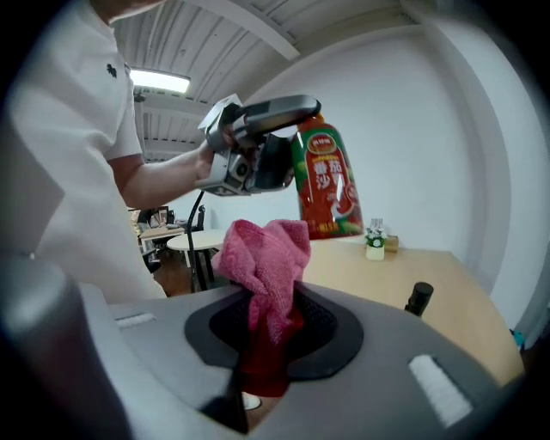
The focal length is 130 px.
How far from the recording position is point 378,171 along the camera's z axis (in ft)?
2.382

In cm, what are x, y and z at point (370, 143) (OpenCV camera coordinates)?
(66.5, -52.5, 72.2)

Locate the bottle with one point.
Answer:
[326,186]

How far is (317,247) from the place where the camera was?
0.902 metres

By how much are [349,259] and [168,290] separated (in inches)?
93.41

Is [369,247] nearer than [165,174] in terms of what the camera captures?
No

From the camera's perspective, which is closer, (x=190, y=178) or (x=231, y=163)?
(x=231, y=163)

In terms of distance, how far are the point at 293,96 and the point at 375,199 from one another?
0.942 m

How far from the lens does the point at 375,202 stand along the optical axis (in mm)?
769

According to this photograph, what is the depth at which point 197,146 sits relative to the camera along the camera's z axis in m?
3.013

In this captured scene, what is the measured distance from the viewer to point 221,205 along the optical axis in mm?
2208

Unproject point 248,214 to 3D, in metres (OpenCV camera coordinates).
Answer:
(-0.365, -0.039, 1.685)

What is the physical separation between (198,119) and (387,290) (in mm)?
2990

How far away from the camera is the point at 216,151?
14.8 centimetres

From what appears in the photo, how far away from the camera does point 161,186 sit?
0.175 metres

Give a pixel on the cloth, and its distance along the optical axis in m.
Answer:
(265, 266), 0.086 m

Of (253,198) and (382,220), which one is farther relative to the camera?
(253,198)

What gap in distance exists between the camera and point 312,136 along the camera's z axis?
104 millimetres

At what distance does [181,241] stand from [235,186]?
57.55 inches
